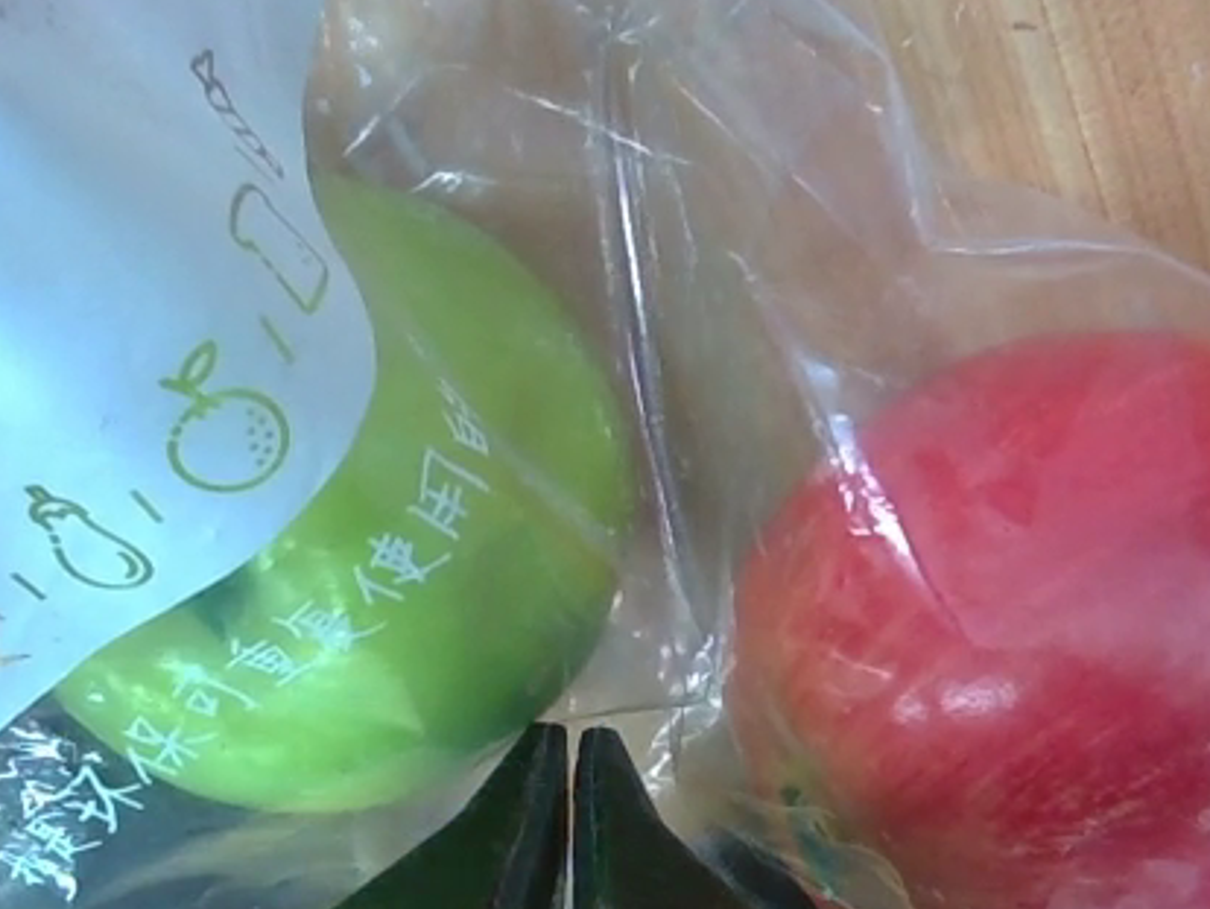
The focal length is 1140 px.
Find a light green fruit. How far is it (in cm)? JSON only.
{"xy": [346, 723], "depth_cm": 12.2}
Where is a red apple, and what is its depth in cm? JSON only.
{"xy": [1117, 641], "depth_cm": 11.8}
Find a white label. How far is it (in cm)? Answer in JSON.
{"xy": [33, 349], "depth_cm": 8.2}
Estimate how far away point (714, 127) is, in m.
0.156
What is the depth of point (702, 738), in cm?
17.9
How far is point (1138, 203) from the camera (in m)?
0.151
